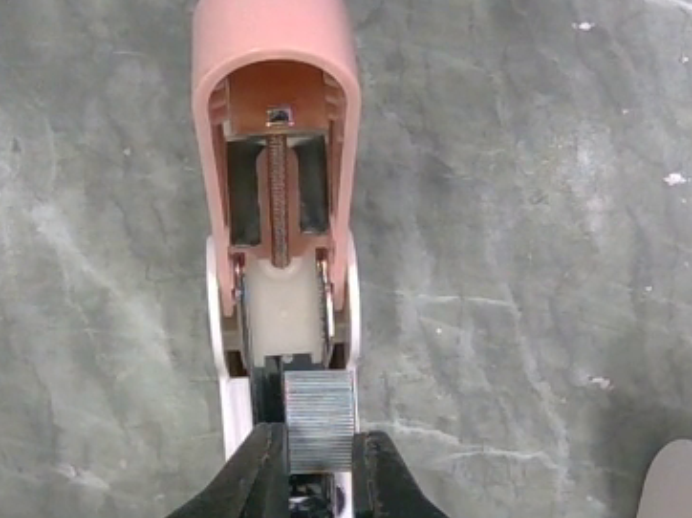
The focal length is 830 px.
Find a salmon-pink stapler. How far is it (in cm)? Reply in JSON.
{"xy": [272, 46], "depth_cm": 10.1}
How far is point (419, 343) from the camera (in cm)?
17.7
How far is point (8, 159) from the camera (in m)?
0.165
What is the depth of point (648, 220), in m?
0.180
